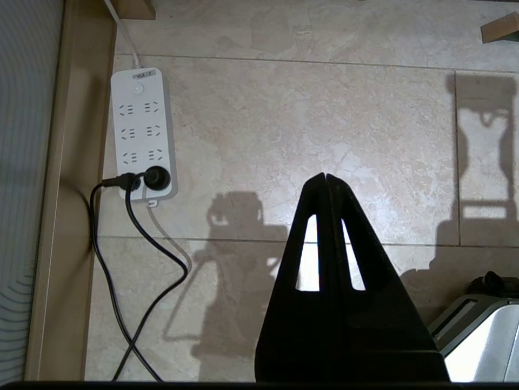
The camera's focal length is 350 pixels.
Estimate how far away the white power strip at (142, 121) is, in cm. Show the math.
True size ≈ 22.6 cm
Edges: (138, 69), (149, 199)
Size in pixels = sqrt((149 - 138)^2 + (199 - 69)^2) = 130 px
Distance = focal length * true size / size in pixels = 350 * 22.6 / 130 = 60.8 cm
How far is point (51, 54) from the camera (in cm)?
49.6
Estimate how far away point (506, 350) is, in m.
0.36
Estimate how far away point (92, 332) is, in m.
0.59
